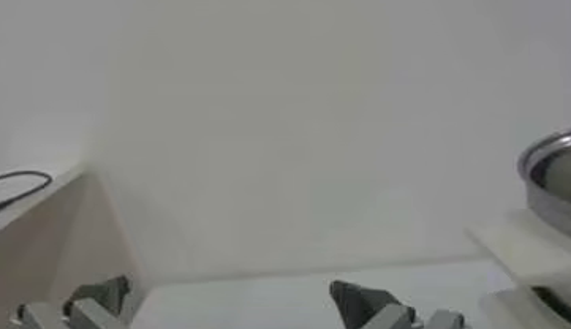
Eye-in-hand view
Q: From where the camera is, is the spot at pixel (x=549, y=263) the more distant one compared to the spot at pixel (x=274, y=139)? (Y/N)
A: N.
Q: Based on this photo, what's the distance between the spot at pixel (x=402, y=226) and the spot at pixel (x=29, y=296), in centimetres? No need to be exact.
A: Around 59 centimeters.
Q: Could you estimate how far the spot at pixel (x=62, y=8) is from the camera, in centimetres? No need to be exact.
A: Around 70 centimeters.
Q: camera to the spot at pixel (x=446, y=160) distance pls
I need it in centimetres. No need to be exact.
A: Around 71 centimeters.
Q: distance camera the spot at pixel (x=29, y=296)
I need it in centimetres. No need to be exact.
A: Around 80 centimeters.
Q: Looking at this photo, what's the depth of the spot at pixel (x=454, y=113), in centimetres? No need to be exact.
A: Around 70 centimeters.
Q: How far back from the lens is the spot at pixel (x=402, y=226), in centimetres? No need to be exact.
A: Around 73 centimeters.
